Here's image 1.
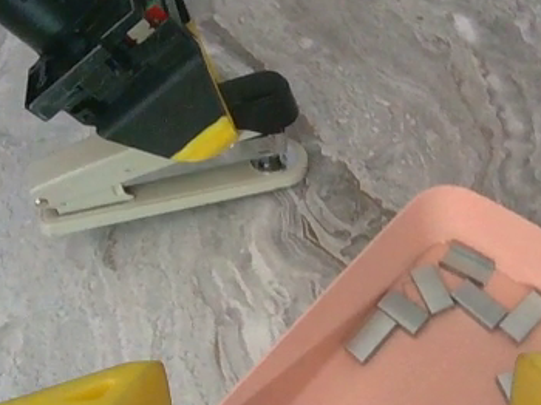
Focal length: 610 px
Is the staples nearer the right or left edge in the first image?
Right
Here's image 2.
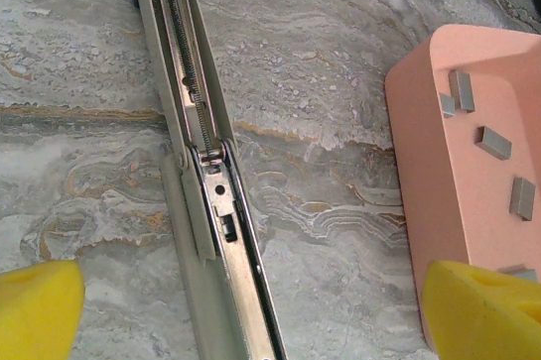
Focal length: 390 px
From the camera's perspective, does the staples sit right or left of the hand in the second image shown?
Right
